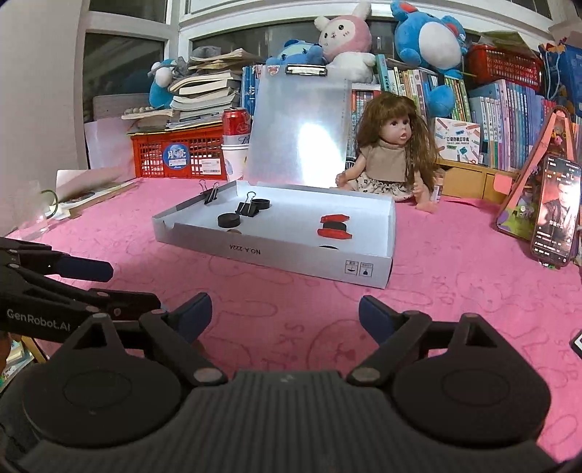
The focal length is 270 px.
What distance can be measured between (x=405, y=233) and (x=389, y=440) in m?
0.384

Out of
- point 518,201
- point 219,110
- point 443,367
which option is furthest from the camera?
point 219,110

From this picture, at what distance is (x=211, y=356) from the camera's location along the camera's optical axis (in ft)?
0.584

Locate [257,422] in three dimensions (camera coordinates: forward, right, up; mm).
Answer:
(41, -6, -36)

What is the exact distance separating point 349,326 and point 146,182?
0.720 meters

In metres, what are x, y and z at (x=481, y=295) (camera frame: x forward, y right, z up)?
(0.231, 0.209, -0.070)

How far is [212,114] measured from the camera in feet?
2.077

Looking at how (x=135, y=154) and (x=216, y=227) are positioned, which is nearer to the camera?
(x=216, y=227)

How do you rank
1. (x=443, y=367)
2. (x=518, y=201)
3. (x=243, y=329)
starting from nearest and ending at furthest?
(x=443, y=367) < (x=243, y=329) < (x=518, y=201)

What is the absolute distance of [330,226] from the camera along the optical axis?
37.9 cm

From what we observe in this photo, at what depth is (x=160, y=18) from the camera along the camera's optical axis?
0.735 meters

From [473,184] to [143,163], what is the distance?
95.1cm

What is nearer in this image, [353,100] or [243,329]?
[243,329]

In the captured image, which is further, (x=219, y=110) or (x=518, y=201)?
(x=219, y=110)

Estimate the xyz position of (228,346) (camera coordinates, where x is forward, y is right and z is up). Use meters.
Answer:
(0.189, -0.045, -0.087)

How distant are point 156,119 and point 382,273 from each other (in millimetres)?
760

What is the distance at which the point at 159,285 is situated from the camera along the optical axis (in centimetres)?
25.7

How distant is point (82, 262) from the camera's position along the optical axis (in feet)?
0.581

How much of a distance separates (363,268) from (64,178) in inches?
25.38

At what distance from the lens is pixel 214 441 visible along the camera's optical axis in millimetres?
36

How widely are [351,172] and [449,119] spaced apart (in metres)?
0.275

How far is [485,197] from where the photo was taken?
514 millimetres

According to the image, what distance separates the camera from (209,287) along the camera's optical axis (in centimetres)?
25.8
